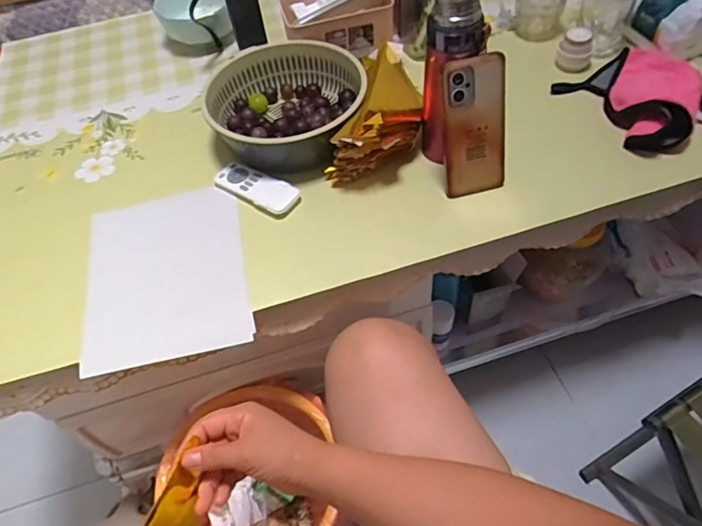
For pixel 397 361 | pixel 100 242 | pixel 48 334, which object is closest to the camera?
pixel 397 361

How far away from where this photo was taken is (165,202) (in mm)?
713

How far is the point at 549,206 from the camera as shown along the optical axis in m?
0.95

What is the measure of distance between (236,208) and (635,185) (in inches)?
22.01

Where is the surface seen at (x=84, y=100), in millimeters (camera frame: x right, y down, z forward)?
(-451, -276, 870)

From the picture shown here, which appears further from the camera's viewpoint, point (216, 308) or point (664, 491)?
point (664, 491)

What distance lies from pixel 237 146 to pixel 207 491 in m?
0.45

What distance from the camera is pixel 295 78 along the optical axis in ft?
2.63

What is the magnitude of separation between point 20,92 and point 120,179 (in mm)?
336

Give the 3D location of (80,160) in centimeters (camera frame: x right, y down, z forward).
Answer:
(-41.0, -15.6, 77.7)

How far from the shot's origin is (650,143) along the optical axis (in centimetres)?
63.3

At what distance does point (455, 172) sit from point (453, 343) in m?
0.38

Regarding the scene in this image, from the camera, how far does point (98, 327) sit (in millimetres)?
595

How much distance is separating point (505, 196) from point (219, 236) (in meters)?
0.36

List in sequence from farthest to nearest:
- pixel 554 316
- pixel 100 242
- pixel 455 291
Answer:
1. pixel 554 316
2. pixel 455 291
3. pixel 100 242

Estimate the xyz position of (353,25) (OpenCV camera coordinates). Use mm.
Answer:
(4, -362, 783)

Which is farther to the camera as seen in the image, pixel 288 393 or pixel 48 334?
pixel 288 393

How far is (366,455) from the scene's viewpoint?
1.448ft

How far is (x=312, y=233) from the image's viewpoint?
654 mm

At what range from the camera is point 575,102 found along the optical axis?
0.75 meters

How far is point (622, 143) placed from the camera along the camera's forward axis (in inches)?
26.92

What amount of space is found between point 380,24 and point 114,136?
44.9cm

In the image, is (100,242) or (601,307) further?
(601,307)
